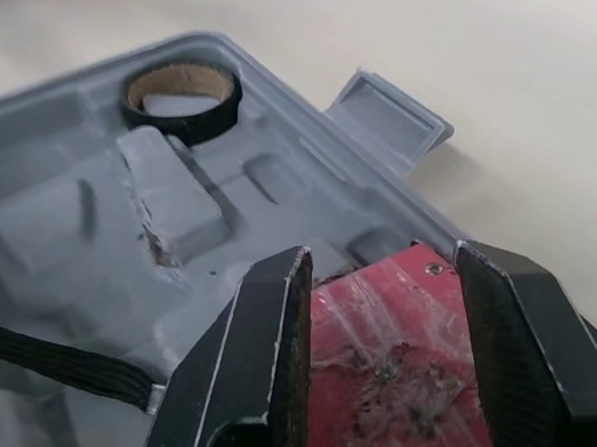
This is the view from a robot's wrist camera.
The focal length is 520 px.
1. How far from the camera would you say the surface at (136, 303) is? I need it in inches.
5.6
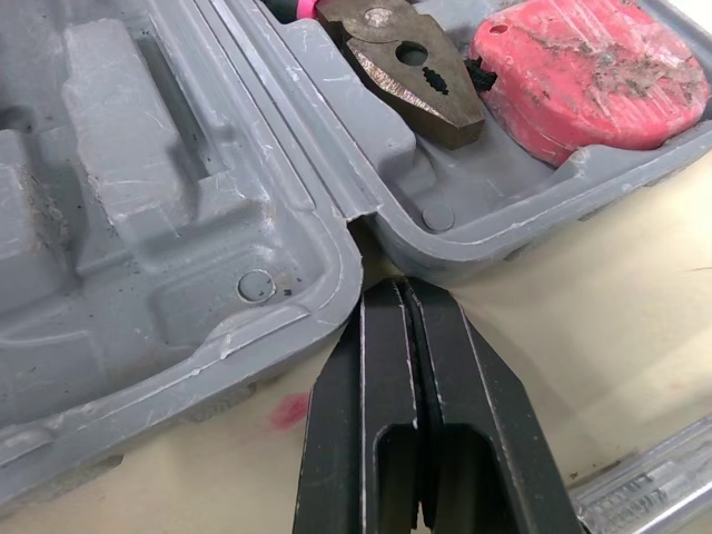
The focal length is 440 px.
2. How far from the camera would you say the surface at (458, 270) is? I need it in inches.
3.5
